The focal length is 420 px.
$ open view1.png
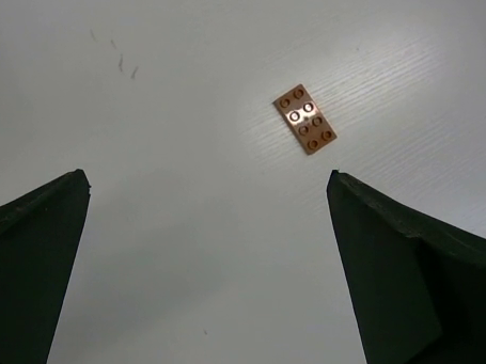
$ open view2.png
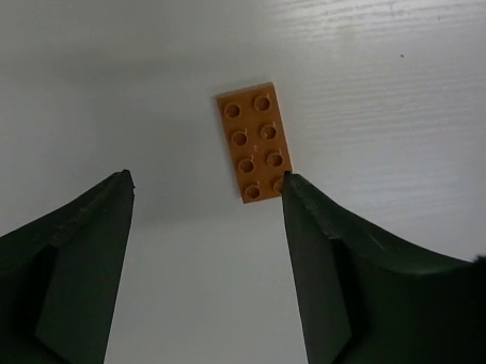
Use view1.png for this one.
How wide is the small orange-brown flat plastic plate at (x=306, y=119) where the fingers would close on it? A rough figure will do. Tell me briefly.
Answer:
roughly 35 mm
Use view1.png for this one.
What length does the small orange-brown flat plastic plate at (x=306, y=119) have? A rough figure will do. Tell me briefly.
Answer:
around 63 mm
